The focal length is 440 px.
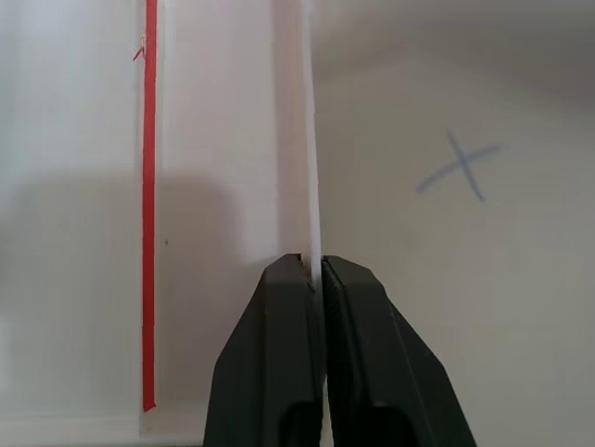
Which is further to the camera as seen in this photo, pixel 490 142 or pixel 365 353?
pixel 490 142

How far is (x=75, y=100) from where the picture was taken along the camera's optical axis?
0.126m

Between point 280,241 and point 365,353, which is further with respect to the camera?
point 280,241

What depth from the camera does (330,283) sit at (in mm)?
82

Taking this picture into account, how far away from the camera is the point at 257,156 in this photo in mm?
120

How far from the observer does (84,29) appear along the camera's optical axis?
12.9cm

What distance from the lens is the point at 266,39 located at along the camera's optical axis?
12.8cm

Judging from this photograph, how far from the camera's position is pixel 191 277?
110mm

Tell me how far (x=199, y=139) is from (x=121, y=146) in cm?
2.3

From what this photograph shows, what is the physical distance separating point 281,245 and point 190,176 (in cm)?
3.3

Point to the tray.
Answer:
[310,139]

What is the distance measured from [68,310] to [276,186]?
0.063 m

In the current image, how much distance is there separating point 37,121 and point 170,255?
0.193 ft

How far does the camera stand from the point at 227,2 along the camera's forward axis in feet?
0.430

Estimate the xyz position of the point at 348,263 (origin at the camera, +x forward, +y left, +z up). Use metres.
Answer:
(0.094, -0.011, -0.009)

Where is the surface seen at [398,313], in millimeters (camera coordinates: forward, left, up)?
(74, -17, -15)

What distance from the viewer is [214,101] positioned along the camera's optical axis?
12.4 cm
